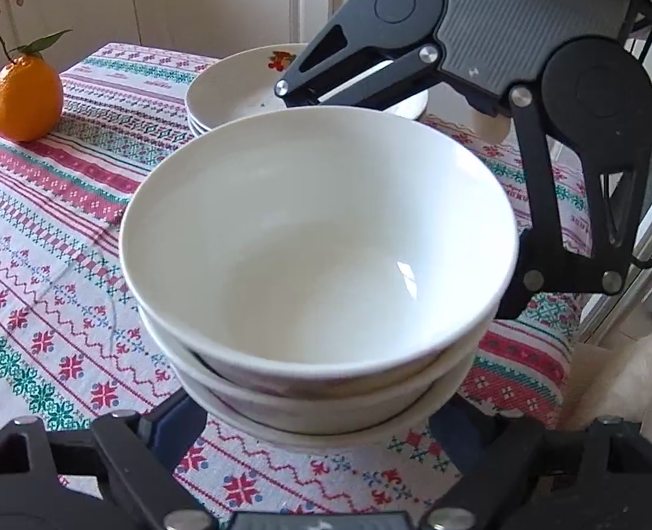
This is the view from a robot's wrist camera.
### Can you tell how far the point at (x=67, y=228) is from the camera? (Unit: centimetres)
Looks like 28 cm.

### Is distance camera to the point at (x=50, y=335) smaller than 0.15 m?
No.

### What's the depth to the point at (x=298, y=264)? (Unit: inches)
I'd estimate 6 in.

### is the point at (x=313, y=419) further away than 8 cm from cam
Yes.

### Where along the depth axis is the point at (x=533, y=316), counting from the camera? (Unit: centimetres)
Approximately 24 cm.

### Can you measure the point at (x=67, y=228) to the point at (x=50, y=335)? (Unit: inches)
Best guess: 4 in.

